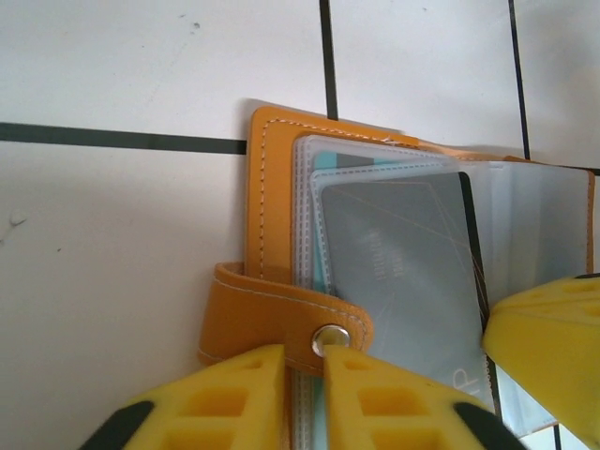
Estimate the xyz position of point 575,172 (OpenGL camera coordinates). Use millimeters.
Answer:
(110, 22, -146)

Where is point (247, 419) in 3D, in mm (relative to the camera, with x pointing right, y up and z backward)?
(-8, -31, -60)

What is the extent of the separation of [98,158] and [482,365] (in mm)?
125

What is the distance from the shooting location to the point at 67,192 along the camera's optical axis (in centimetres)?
8.0

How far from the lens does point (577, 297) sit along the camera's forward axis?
0.11m

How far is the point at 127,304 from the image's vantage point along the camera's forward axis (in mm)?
83

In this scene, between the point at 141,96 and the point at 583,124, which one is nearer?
the point at 141,96

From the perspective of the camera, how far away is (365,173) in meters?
0.10

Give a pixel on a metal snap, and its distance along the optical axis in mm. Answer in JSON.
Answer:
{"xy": [330, 339], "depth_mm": 86}

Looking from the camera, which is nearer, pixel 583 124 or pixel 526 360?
pixel 526 360

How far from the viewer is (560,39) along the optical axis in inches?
7.05

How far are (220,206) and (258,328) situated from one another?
1.27 inches

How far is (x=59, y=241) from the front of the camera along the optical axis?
0.08 metres

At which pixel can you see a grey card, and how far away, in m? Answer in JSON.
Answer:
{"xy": [403, 272], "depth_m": 0.107}

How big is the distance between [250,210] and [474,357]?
0.279 feet

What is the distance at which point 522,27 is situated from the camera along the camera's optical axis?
16.5 cm

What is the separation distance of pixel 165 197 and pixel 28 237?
2.9 cm

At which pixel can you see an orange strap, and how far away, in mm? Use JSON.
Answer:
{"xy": [272, 319], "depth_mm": 84}

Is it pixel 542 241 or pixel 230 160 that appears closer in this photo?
pixel 230 160

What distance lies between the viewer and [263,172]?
0.10 metres
